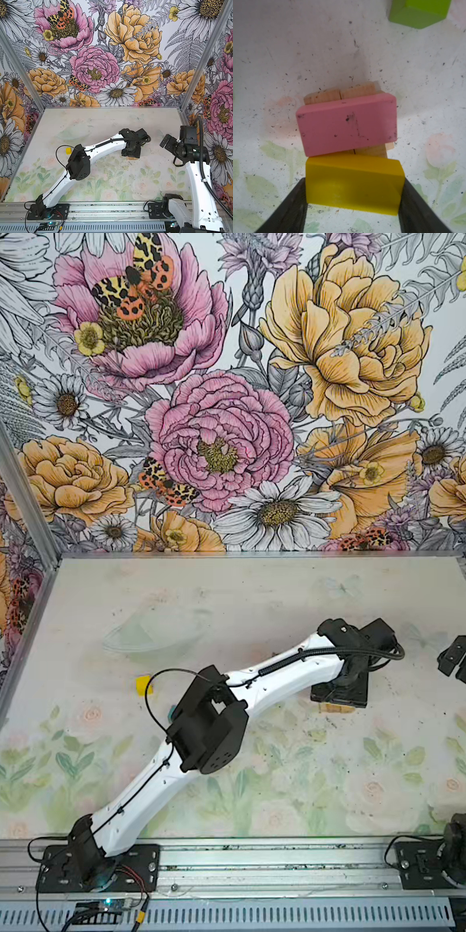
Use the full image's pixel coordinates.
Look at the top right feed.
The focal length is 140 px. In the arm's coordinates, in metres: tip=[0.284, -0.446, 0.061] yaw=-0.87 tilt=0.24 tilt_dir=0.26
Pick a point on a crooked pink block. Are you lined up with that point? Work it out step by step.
Crooked pink block: pixel (346, 123)
Going straight down, the gripper lands at: (351, 186)
Offset right in the picture ≈ -0.003 m
Offset up in the picture ≈ 0.044 m
Picture right, in the arm's axes = (cos(yaw), sin(yaw)) = (cos(-0.87), sin(-0.87)) = (0.645, -0.764)
Picture up, in the arm's axes = (-sin(yaw), cos(yaw)) = (0.764, 0.645)
Move = offset right · picture right + offset up · picture up = -0.003 · (0.645, -0.764) + 0.044 · (0.764, 0.645) = (0.032, 0.031) m
Target = tip + move = (0.284, -0.446) + (0.032, 0.031) = (0.316, -0.415) m
Length of the move = √(0.032² + 0.031²) = 0.045 m
Lined up (within 0.02 m)? 0.045 ≥ 0.02, so no
